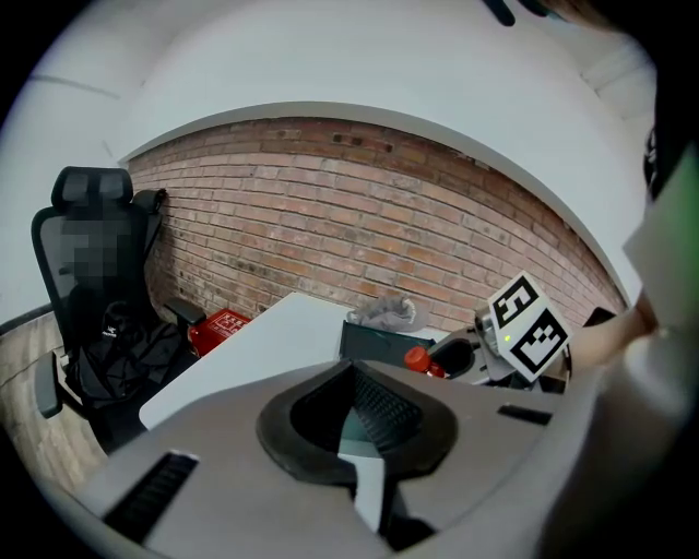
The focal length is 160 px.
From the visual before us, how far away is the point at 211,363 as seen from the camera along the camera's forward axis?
241mm

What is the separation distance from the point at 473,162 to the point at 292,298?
0.877 metres

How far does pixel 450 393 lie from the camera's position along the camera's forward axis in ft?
0.205

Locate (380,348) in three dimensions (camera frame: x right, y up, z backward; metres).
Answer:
(0.065, -0.147, -0.328)

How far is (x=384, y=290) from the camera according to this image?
62.2 centimetres

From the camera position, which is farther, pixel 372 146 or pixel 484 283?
pixel 484 283

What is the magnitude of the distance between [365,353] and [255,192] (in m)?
0.725

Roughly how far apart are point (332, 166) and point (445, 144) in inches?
16.10

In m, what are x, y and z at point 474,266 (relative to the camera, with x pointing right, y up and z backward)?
(0.489, 0.048, -0.557)

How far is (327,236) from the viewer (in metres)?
0.601

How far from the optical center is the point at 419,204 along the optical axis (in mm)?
535

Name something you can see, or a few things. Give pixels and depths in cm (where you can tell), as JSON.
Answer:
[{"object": "brick wall", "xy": [360, 209], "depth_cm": 56.5}, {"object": "black office chair", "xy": [89, 252]}]

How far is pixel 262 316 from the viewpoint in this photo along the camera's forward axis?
441 millimetres

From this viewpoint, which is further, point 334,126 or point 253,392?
point 334,126

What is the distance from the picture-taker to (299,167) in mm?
552

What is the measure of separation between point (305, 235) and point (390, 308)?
0.413 meters

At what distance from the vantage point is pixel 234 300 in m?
0.727

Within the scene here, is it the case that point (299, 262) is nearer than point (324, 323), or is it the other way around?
point (324, 323)
